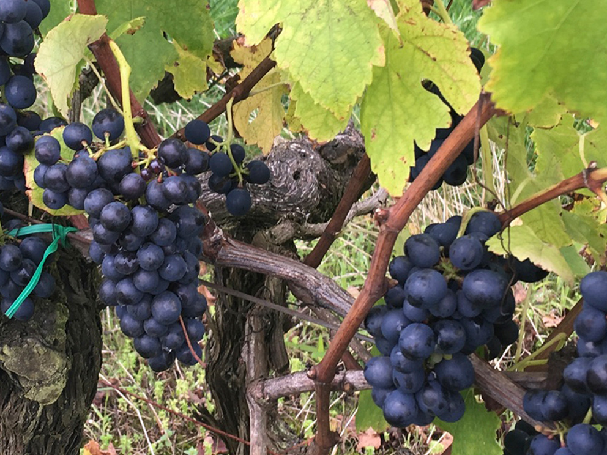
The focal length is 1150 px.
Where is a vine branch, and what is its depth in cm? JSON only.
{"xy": [396, 227], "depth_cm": 49.4}
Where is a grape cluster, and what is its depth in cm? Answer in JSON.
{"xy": [136, 230], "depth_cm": 52.7}
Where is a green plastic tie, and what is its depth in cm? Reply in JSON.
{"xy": [49, 250], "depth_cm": 60.9}
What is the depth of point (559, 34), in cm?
42.3
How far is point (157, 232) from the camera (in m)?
0.533
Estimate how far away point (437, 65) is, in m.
0.515
